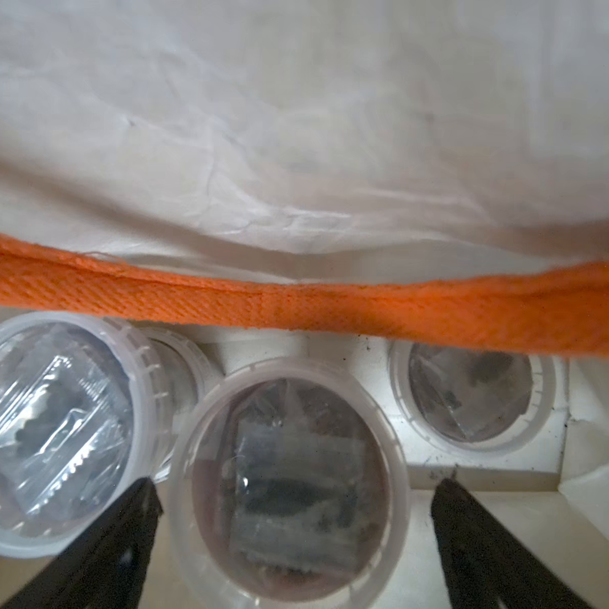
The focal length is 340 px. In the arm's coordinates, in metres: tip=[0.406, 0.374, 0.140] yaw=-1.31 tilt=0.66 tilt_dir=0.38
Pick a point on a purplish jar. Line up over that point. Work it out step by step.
Purplish jar: pixel (289, 489)
Where the gripper would land: (295, 495)
Gap right in the picture ≈ -0.002 m
Gap up in the picture ≈ 0.001 m
Picture right, in the arm's axes = (cos(yaw), sin(yaw)) = (cos(-1.31), sin(-1.31)) = (0.258, -0.966)
Picture up, in the arm's axes = (-sin(yaw), cos(yaw)) = (0.966, 0.258)
Move = gap right × picture right + gap up × picture up = -0.002 × (0.258, -0.966) + 0.001 × (0.966, 0.258) = (0.000, 0.002) m
Target = tip + move = (0.406, 0.374) + (0.000, 0.002) = (0.406, 0.376) m
Distance to move = √(0.000² + 0.002²) = 0.002 m
Already lined up (within 0.02 m)? 0.002 < 0.02, so yes
